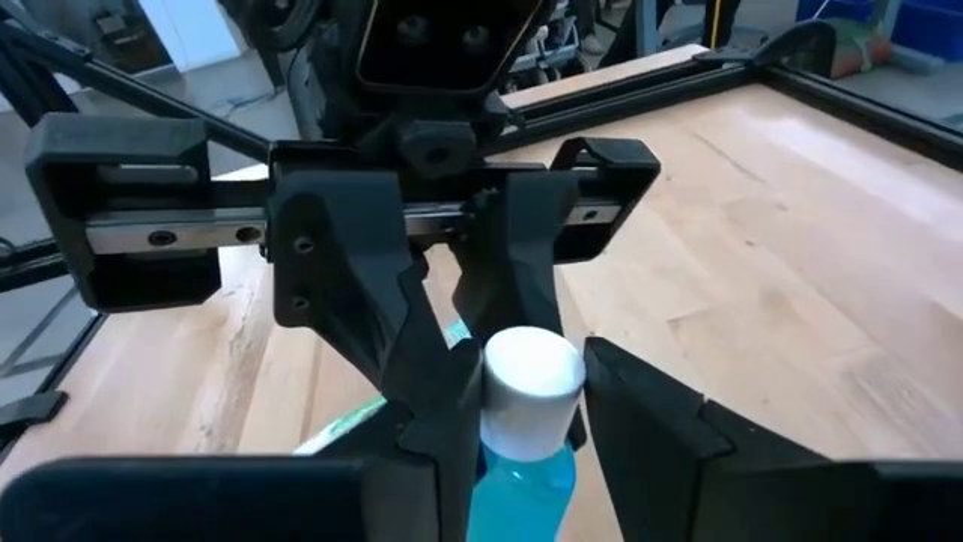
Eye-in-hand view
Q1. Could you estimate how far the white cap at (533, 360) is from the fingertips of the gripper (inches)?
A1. 0.3 in

